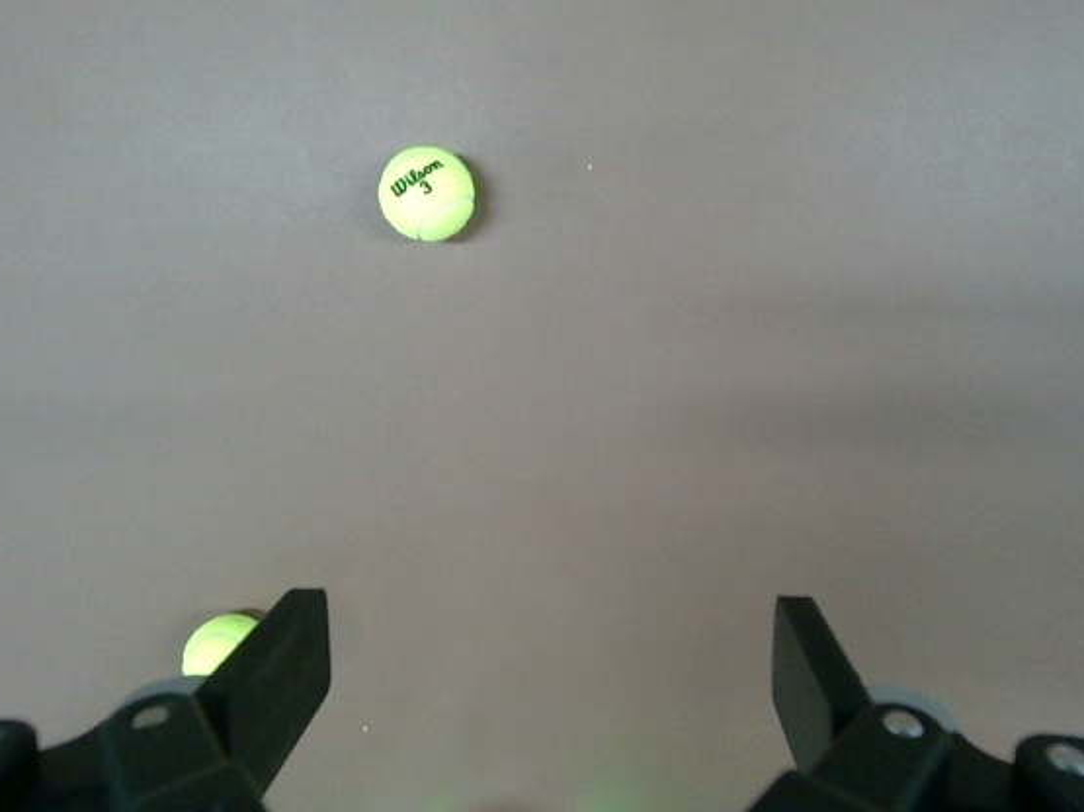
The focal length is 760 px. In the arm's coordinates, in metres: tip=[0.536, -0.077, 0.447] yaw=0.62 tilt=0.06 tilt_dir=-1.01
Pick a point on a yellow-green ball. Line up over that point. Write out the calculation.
Yellow-green ball: pixel (426, 192)
Going straight down, the gripper lands at: (589, 347)
Gap right in the image ≈ -0.112 m
Gap up in the image ≈ 0.123 m
Image right, in the arm's axes = (cos(yaw), sin(yaw)) = (cos(0.62), sin(0.62)) = (0.814, 0.581)
Image up, in the arm's axes = (-sin(yaw), cos(yaw)) = (-0.581, 0.814)
Move = gap right * image right + gap up * image up = -0.112 * (0.814, 0.581) + 0.123 * (-0.581, 0.814) = (-0.163, 0.035) m
New position = tip + move = (0.536, -0.077) + (-0.163, 0.035) = (0.373, -0.042) m
Distance to move = sqrt((-0.163)^2 + 0.035^2) = 0.167 m
Already lined up (within 0.02 m)? 0.167 >= 0.02, so no
